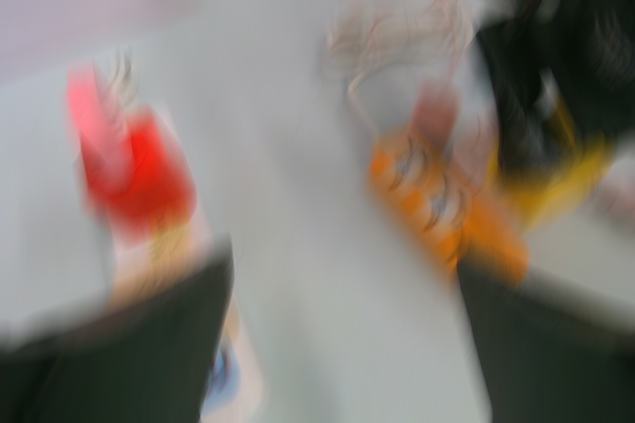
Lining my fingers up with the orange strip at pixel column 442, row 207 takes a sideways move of 82 millimetres right.
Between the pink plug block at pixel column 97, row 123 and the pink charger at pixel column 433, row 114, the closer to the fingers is the pink plug block.
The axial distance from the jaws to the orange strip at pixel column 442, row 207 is 125 millimetres.
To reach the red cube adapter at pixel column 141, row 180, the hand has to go left.
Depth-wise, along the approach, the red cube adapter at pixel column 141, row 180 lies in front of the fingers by 116 millimetres.
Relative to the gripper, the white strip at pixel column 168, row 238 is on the left.
